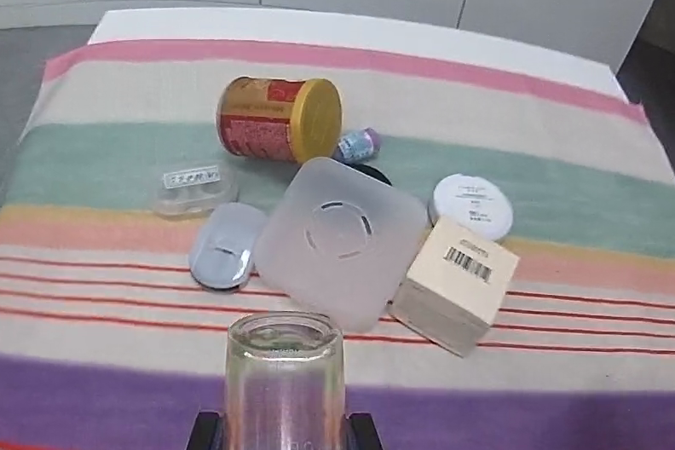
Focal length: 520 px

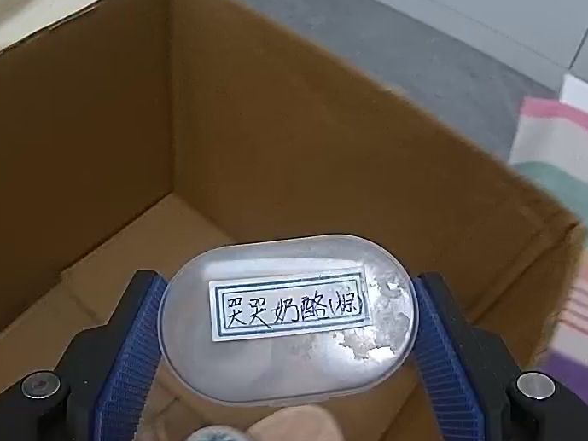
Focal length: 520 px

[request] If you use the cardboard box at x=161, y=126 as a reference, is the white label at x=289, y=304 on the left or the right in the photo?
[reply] right
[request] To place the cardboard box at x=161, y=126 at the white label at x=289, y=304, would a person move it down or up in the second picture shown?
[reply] down
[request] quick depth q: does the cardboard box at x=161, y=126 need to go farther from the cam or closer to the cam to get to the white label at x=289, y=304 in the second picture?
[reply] closer
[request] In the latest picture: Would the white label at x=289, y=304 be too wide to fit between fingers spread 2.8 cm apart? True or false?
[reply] false
